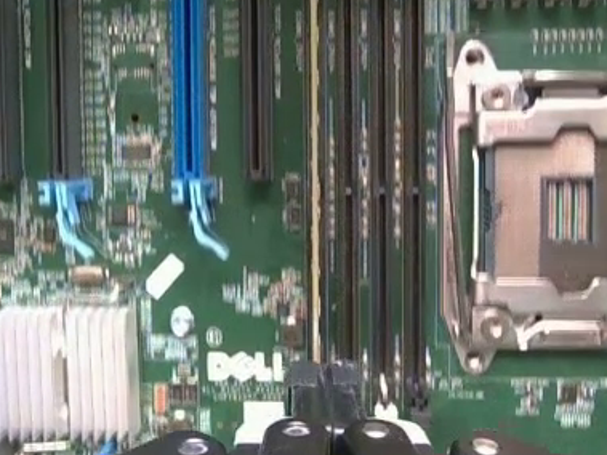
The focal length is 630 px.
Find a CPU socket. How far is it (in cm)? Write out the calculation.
Location: (569, 180)
Edge pixels: (566, 73), (569, 349)
Span in the image = sqrt((569 - 566)^2 + (349 - 73)^2) = 276 px
Actual span: about 8.4 cm
Depth = focal length * actual span / span in the image = 630 * 8.4 / 276 = 19.2 cm
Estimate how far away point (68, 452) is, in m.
0.207
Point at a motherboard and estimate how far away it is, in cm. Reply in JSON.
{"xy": [319, 58], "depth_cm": 19.7}
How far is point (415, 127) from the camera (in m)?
0.196
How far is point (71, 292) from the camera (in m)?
0.206
